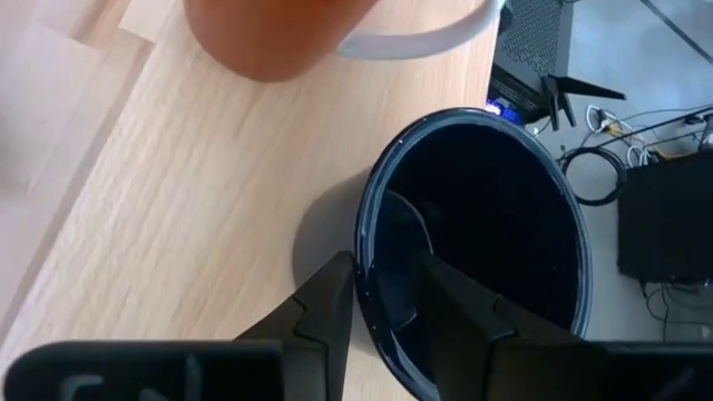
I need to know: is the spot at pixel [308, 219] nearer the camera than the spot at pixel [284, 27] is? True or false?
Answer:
false
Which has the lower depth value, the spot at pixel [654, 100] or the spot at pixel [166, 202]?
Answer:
spot at pixel [166, 202]
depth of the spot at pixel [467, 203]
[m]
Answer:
0.167
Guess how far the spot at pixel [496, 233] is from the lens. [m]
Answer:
0.161
